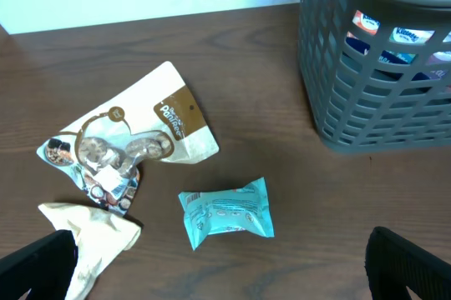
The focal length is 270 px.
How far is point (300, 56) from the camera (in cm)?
45.0
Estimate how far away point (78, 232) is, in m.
0.36
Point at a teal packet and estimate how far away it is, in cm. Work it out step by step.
Pixel: (229, 211)
Edges: (185, 222), (268, 207)
Span in pixels = √((268 - 185)² + (222 - 207)²) = 84 px
Physical span ≈ 11.0 cm
Depth = focal length · physical span / span in pixels = 270 · 11.0 / 84 = 35.4 cm
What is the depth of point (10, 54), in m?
0.65
